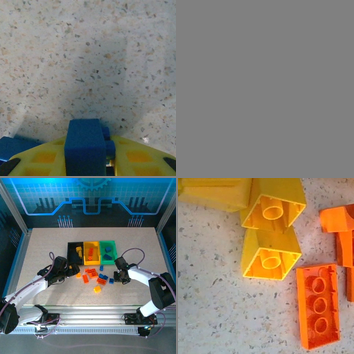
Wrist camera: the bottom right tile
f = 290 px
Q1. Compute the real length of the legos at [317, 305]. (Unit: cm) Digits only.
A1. 6.5

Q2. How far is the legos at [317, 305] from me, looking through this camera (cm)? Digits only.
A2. 22.7

